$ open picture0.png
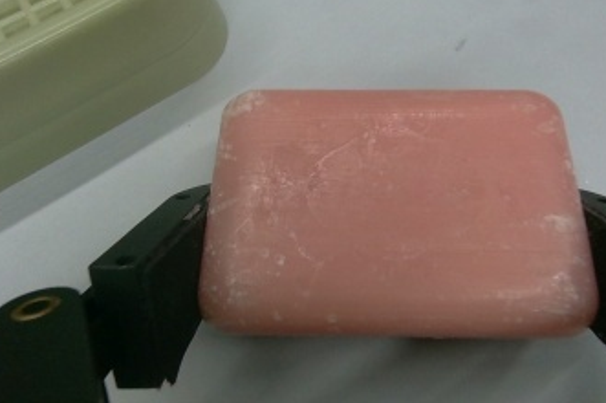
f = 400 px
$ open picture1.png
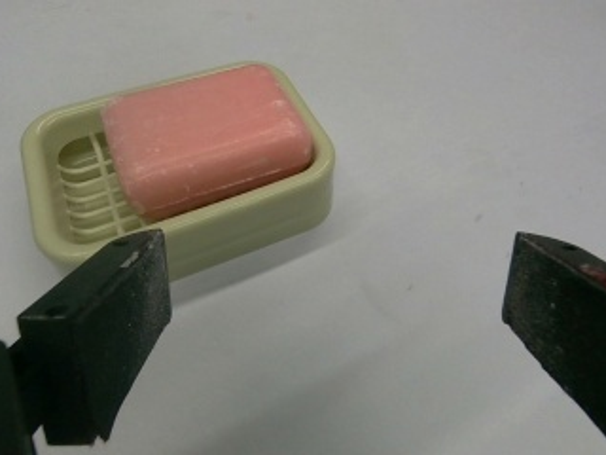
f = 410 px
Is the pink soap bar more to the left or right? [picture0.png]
right

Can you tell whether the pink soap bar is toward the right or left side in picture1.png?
left

